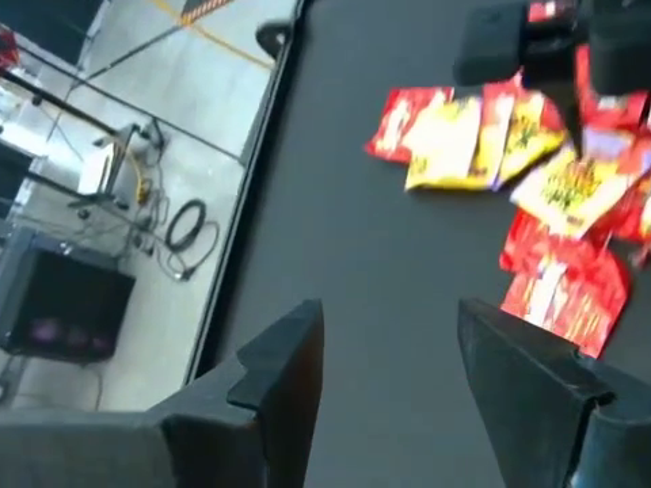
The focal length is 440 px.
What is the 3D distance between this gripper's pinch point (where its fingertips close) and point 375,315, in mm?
293

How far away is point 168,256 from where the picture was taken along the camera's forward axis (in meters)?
2.298

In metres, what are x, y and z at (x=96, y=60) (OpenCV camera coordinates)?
(-2.231, -1.798, 4.408)

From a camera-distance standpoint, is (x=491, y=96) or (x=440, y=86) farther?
(x=440, y=86)

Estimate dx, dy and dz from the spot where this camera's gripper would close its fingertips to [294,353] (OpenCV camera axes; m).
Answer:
(-0.021, -0.001, -0.033)

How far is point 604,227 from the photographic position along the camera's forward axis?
291mm

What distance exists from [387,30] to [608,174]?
1.125ft

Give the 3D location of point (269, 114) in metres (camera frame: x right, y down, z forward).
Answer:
(-0.075, -0.175, 0.601)

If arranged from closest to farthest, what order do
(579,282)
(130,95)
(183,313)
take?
(579,282) → (183,313) → (130,95)

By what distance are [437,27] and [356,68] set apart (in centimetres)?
10.9

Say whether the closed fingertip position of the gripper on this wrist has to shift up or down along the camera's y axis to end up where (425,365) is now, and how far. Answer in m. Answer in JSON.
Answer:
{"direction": "down", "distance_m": 0.078}

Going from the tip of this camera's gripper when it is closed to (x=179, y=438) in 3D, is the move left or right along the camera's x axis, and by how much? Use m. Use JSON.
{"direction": "left", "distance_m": 0.028}

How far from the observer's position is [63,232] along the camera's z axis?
2.885m

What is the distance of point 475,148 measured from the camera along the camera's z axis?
14.84 inches

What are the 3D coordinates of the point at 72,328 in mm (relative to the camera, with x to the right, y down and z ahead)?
(-1231, 414, 2193)

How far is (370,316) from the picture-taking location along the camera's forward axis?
0.400 m

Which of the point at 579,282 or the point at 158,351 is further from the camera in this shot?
the point at 158,351

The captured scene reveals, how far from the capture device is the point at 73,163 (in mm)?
3195

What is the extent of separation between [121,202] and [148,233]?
0.524 metres

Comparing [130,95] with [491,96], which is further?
[130,95]

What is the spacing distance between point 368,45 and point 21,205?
3.048 m

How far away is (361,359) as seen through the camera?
39.0 centimetres

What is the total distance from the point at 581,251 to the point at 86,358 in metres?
2.436

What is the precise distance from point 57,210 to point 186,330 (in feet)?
5.538

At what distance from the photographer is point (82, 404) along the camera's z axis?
231.5 centimetres

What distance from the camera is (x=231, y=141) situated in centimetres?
231.2

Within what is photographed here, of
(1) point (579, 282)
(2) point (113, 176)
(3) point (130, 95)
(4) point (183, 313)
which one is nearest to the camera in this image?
(1) point (579, 282)
